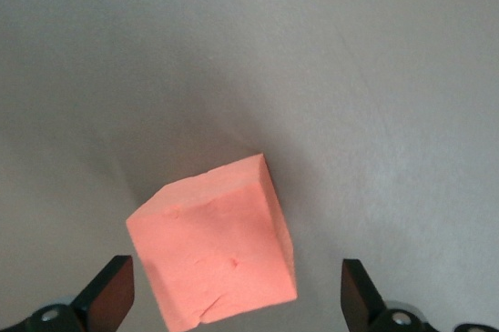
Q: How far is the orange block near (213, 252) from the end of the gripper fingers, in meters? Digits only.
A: 0.022
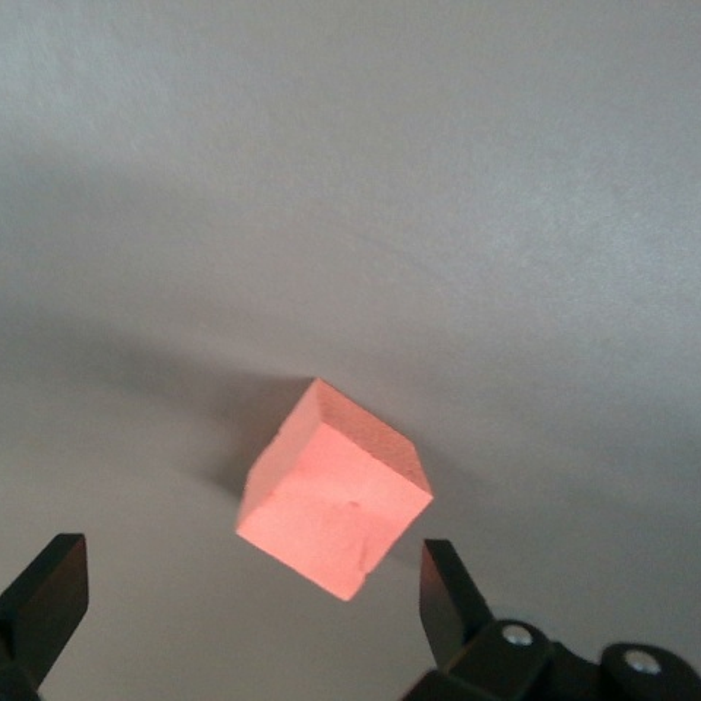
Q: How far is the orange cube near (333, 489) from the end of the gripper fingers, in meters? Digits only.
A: 0.071
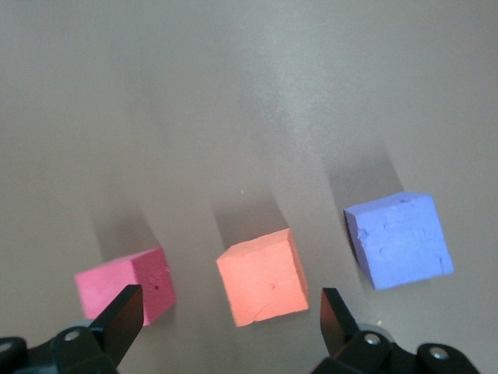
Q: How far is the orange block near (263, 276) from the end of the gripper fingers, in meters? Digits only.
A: 0.088
